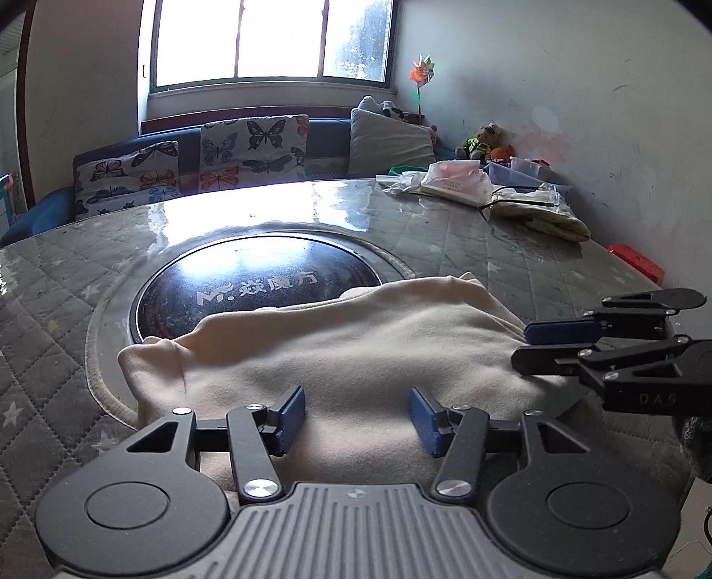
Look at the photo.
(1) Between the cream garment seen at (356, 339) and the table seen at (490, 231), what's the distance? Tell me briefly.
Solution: Straight line: 0.354 m.
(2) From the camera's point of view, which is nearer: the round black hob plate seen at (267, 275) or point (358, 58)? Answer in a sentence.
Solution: The closer one is the round black hob plate seen at (267, 275).
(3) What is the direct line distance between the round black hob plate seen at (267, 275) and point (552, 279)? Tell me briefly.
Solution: ~0.331 m
